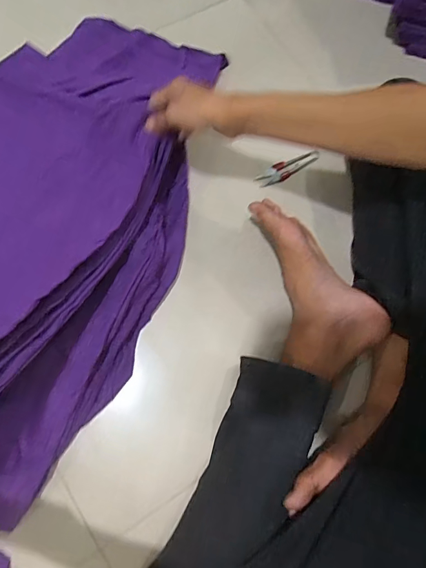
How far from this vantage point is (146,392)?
0.504 metres

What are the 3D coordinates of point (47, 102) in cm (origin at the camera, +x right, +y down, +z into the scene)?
(-22.4, -24.5, 54.4)

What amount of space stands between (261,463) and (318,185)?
390 millimetres

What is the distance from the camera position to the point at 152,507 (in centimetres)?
47.7

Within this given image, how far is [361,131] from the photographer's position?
41.2cm

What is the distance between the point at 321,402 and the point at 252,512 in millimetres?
141

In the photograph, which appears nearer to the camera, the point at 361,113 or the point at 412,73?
the point at 361,113

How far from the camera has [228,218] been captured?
0.577 meters

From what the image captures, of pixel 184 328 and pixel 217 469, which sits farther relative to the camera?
pixel 184 328

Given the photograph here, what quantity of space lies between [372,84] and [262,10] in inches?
9.48

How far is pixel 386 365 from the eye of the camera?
1.615 ft

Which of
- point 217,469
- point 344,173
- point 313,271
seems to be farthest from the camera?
point 344,173

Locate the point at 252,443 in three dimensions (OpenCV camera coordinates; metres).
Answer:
(0.045, 0.184, 0.465)

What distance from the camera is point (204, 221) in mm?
569

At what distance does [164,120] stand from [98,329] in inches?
10.50

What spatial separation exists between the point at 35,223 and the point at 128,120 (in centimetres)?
17.9

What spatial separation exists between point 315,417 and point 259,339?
0.114 meters

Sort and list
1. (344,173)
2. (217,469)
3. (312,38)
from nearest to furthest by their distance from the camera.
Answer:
(217,469) < (344,173) < (312,38)

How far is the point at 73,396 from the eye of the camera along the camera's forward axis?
0.477 m

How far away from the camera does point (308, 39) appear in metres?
0.707

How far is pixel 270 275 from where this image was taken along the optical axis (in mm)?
548

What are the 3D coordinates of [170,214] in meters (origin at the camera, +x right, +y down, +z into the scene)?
(-0.056, -0.093, 0.539)

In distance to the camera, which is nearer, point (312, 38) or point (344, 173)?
point (344, 173)
